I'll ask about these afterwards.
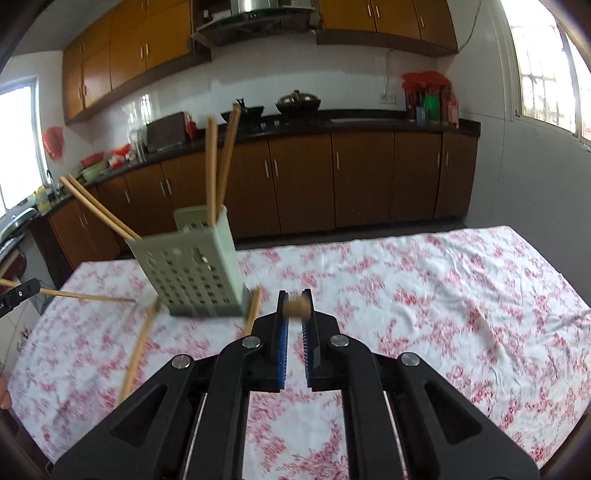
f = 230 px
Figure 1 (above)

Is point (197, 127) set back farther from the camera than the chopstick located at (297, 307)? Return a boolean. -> True
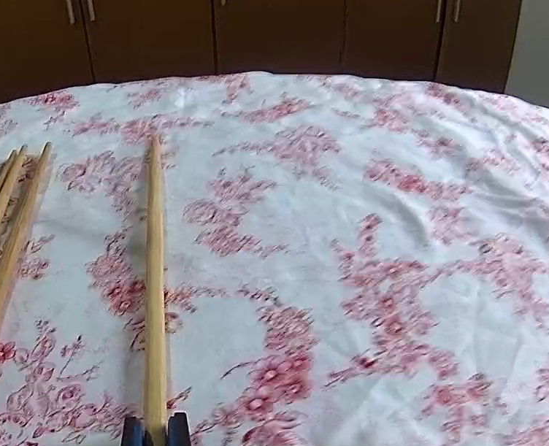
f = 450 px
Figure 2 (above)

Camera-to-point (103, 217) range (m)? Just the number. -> 0.2
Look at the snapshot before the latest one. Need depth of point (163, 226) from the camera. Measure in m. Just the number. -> 1.5
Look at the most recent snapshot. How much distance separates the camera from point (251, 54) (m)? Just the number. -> 1.4
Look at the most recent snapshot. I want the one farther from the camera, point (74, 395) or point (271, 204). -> point (271, 204)
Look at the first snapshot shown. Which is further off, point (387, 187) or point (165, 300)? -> point (387, 187)
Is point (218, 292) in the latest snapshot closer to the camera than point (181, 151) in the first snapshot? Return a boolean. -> True
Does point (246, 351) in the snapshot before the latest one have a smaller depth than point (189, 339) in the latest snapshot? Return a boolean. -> True
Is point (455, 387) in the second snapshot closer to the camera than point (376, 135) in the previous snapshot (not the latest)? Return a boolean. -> True
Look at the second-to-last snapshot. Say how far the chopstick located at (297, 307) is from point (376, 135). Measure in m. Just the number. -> 1.4
